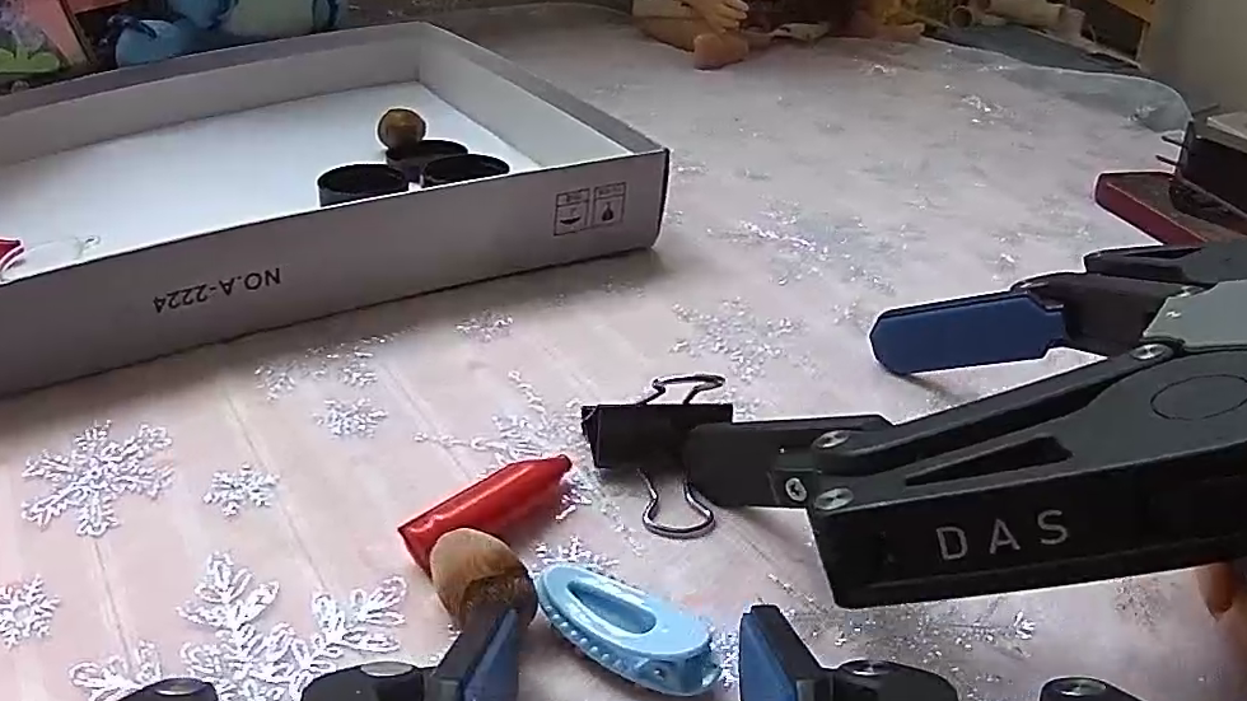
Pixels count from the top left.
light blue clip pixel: column 626, row 624
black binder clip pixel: column 652, row 430
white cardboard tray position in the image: column 261, row 290
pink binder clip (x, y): not found
